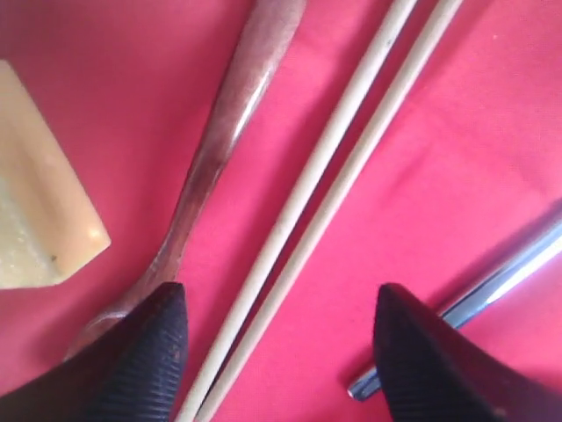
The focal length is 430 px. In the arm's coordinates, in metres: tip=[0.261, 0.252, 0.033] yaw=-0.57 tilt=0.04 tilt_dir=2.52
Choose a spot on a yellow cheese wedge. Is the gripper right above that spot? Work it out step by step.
Yellow cheese wedge: at (54, 232)
Going straight down, the gripper lands at: (286, 247)
Gap right in the image ~ -0.072 m
Gap up in the image ~ 0.013 m
Image right, in the arm's axes = (cos(yaw), sin(yaw)) = (cos(-0.57), sin(-0.57)) = (0.842, -0.540)
Image up, in the arm's axes = (-sin(yaw), cos(yaw)) = (0.540, 0.842)
Move = gap right * image right + gap up * image up = -0.072 * (0.842, -0.540) + 0.013 * (0.540, 0.842) = (-0.054, 0.050) m
Goal = tip + move = (0.261, 0.252) + (-0.054, 0.050) = (0.207, 0.302) m
Length of the move = sqrt((-0.054)**2 + 0.050**2) = 0.074 m
Lined up (within 0.02 m)? 0.074 >= 0.02, so no
